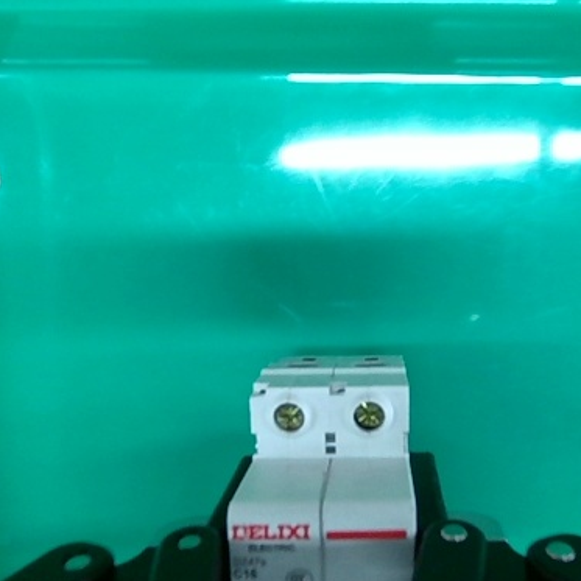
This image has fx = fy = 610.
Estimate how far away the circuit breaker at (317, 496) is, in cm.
12.6
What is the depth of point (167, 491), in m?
0.203
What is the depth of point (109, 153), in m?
0.191
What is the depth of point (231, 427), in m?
0.200
